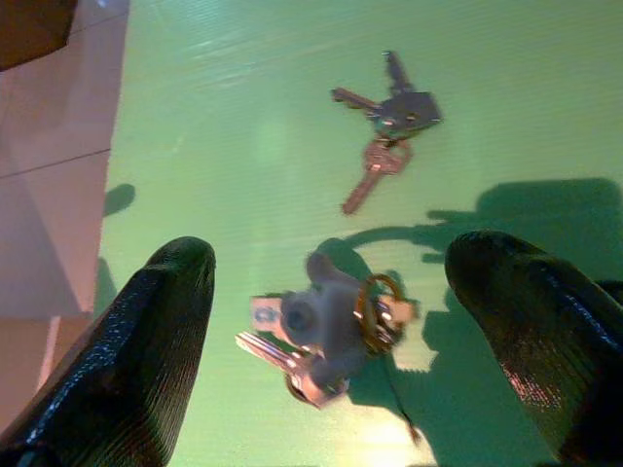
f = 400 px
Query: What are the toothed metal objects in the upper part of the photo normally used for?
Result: Opening locks
Query: Give me the depth of the spot at pixel x=195, y=69. Answer in metres. Reply in plain English.
Result: The distance from the camera to the spot at pixel x=195, y=69 is 0.217 m.
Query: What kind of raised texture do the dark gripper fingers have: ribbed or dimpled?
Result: Ribbed
Query: the spot at pixel x=568, y=385 vs the spot at pixel x=553, y=14, which is further away
Reply in plain English.
Result: Of the two, the spot at pixel x=568, y=385 and the spot at pixel x=553, y=14, the farther is the spot at pixel x=553, y=14.
Query: Are the camera and the spot at pixel x=239, y=233 more than 0.084 m apart? Return a boolean.
Result: true
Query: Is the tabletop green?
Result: Yes, it is green
Query: Which one is more distant from the lens: the point at x=327, y=331 or the spot at pixel x=226, y=53? Reply in plain English.
Result: Comparing how far the point at x=327, y=331 and the spot at pixel x=226, y=53 are from the camera, the farther is the spot at pixel x=226, y=53.
